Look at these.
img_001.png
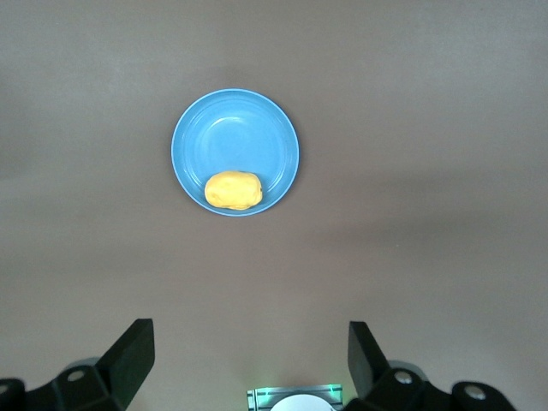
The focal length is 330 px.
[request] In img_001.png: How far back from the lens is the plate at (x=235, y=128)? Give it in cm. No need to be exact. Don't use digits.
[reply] fifty-two centimetres
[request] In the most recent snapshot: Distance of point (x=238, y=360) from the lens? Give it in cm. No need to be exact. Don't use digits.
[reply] sixty-three centimetres
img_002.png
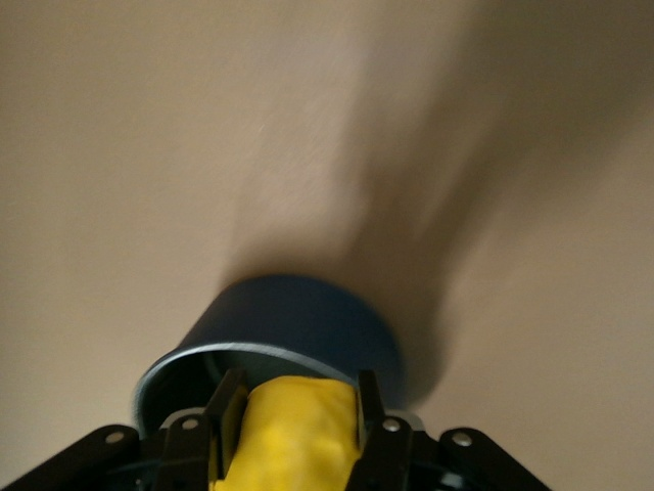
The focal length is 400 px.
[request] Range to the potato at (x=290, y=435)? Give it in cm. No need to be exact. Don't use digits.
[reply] twelve centimetres
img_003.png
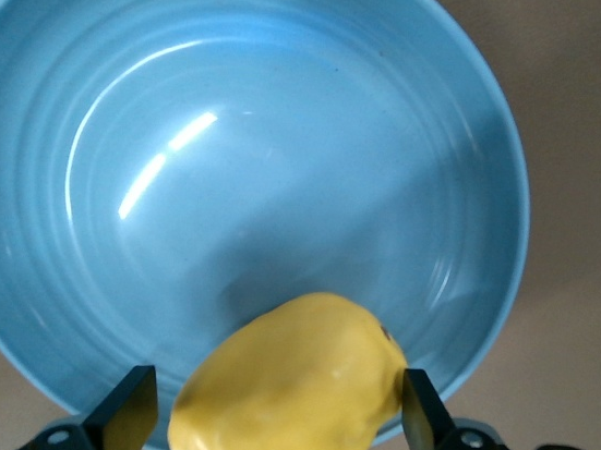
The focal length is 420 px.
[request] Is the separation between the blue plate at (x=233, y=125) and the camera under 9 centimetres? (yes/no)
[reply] no
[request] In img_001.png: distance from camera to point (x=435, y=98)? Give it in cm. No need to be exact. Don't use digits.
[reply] fifty-two centimetres
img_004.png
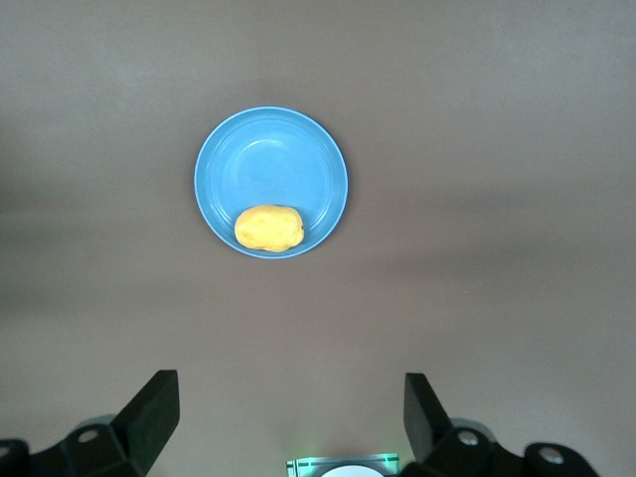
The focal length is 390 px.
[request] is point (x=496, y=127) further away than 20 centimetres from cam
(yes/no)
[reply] yes
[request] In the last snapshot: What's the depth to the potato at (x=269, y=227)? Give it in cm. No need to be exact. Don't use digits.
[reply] forty-nine centimetres
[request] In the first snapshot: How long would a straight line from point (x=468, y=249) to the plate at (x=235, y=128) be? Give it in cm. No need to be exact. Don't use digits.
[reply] forty-five centimetres
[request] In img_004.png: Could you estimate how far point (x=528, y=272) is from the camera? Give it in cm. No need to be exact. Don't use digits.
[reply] fifty-five centimetres
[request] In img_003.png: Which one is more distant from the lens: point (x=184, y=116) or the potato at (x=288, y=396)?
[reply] point (x=184, y=116)
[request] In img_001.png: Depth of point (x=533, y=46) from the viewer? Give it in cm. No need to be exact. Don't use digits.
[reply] fifty centimetres
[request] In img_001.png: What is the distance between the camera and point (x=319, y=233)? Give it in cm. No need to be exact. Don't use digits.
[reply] fifty-seven centimetres
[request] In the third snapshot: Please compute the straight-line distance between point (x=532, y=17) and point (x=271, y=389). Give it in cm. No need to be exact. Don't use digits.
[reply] fifteen centimetres
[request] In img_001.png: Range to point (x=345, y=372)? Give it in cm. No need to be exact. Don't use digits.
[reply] sixty-four centimetres
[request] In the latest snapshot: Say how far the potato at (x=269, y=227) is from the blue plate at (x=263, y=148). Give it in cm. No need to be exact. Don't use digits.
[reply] eleven centimetres
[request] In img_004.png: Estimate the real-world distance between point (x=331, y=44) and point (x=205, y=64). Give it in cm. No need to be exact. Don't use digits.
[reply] sixteen centimetres
